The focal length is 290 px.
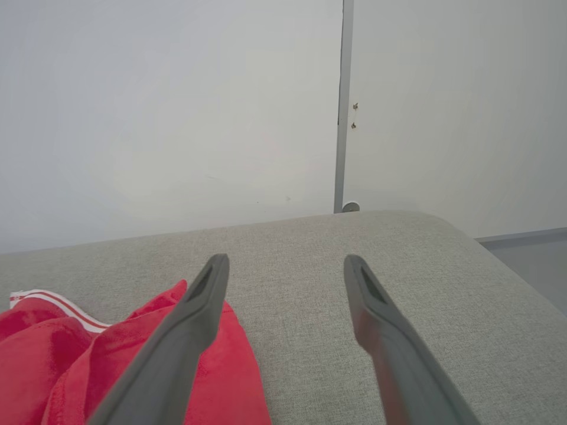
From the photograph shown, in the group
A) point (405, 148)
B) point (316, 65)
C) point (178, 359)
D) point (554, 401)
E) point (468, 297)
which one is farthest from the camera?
point (405, 148)

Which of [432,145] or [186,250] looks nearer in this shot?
[186,250]

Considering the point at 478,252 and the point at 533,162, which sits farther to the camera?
the point at 533,162

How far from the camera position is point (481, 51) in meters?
0.58

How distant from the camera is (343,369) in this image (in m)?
0.23

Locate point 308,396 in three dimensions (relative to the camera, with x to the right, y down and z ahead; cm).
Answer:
(1.8, 13.2, 21.0)

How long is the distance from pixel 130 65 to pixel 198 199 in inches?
9.81

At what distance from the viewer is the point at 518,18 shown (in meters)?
0.56

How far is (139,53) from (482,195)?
2.703ft

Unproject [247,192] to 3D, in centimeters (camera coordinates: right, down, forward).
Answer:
(-7.2, -3.9, 58.4)

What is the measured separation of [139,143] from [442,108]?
0.61 metres

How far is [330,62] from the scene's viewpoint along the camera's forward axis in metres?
0.49

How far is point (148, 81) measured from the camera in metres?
0.46

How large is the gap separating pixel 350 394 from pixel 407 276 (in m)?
0.15

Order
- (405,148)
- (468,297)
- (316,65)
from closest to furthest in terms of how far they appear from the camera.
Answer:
(468,297) → (316,65) → (405,148)

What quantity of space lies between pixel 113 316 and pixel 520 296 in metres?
0.40

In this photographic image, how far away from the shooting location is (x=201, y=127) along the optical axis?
1.671 ft

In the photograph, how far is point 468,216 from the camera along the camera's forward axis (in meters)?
0.79

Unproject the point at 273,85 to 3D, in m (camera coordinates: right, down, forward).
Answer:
(-0.017, -0.214, 0.497)

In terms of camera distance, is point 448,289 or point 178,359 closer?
point 178,359

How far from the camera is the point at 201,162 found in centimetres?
54.0

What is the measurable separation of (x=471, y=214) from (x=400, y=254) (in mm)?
560

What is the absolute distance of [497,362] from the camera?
0.755 feet
